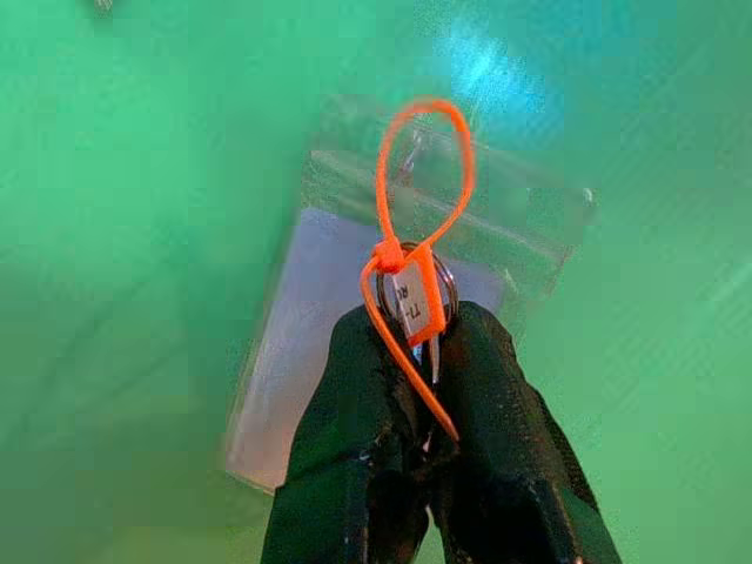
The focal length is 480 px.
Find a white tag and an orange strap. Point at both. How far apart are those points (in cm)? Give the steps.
White tag: pixel (408, 281), depth ≈ 8.2 cm
Orange strap: pixel (390, 259), depth ≈ 8.5 cm
Difference in the image plane ≈ 0.5 cm
Depth difference = 8.5 - 8.2 = 0.3 cm
Total distance = √(difference in the image plane² + depth difference²) = √(0.5² + 0.3²) = 0.6 cm
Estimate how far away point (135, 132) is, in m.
0.116
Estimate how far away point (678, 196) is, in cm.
11.9
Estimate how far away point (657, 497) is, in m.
0.134
